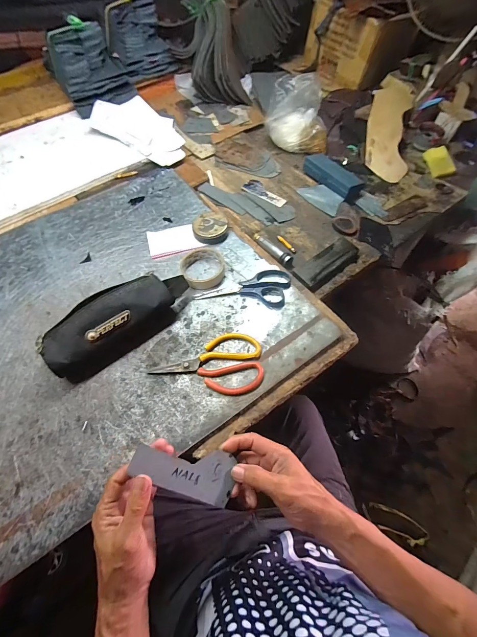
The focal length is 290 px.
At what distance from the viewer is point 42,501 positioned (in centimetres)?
39.3

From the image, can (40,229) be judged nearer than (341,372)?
Yes

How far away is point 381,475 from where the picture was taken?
119.7cm

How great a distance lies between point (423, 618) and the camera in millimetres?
304

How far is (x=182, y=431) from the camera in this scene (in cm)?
42.6

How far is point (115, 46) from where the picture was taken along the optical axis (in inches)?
34.13

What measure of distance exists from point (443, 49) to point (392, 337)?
0.92 m

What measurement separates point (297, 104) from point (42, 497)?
3.150 feet

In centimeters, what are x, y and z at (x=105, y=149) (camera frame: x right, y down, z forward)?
(-34.6, -44.2, 76.7)

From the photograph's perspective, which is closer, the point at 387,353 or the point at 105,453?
the point at 105,453

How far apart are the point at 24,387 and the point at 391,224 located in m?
0.82

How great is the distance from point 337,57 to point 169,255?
35.63 inches

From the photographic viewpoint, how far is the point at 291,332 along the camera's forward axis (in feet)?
1.62

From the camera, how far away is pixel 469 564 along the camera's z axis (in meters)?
1.06

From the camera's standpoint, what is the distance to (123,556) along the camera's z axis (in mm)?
283

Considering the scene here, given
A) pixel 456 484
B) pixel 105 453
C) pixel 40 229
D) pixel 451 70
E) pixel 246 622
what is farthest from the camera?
pixel 456 484

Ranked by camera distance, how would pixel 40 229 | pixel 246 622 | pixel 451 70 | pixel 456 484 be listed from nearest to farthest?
pixel 246 622, pixel 40 229, pixel 451 70, pixel 456 484

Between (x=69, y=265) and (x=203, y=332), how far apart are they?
325 mm

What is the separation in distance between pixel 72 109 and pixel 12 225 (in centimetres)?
42.4

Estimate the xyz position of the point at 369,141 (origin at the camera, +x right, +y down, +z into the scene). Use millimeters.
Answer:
(356, -480, 799)

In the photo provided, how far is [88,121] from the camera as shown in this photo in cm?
80.5

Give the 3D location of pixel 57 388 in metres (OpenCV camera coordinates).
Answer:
(-0.290, 0.113, 0.471)

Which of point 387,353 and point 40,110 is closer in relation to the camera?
point 40,110
